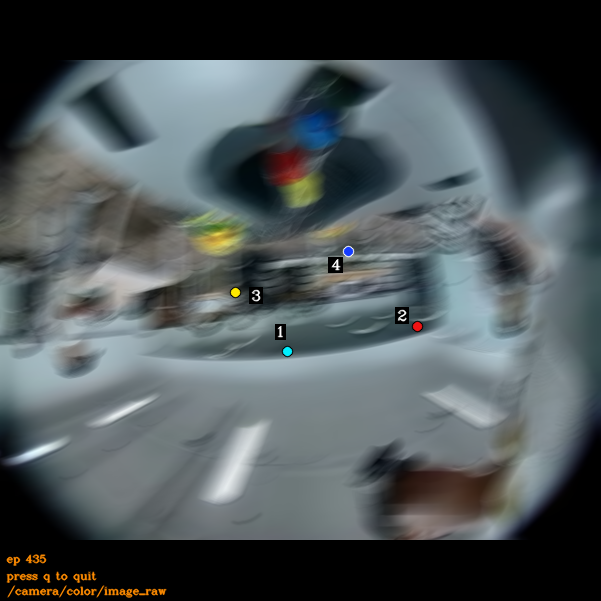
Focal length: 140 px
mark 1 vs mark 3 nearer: Mark 3
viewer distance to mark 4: 3.0 metres
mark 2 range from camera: 4.3 metres
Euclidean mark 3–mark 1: 3.4 metres
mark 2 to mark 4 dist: 4.2 metres
